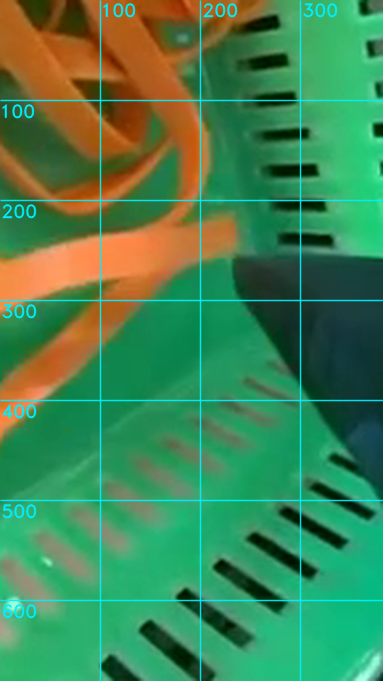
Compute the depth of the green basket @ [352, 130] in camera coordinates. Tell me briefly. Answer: Close to 0.148 m.
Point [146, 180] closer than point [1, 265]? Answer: no
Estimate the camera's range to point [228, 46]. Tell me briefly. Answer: Somewhere near 0.150 m.
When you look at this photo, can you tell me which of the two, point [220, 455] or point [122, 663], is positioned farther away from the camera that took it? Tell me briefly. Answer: Point [220, 455], it's more distant.
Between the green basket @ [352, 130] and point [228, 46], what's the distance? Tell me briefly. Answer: They're about 0.027 m apart.
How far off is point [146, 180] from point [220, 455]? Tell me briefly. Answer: 0.048 m
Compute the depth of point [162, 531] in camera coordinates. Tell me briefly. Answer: I'd say 0.140 m.
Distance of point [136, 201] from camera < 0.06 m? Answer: no
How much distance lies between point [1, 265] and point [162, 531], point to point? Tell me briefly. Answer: Somewhere around 0.049 m.
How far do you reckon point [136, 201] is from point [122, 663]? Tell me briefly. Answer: Around 0.069 m, point to point.
